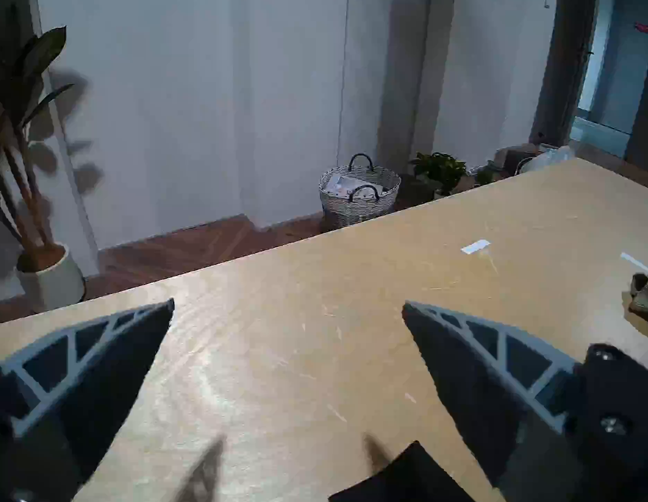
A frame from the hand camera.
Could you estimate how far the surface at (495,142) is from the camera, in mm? 2674 millimetres.
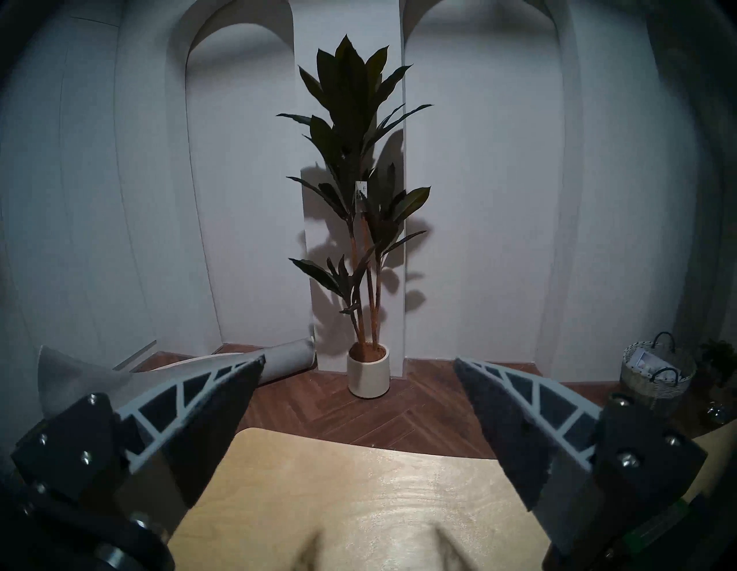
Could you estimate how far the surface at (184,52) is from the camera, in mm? 1348 millimetres.
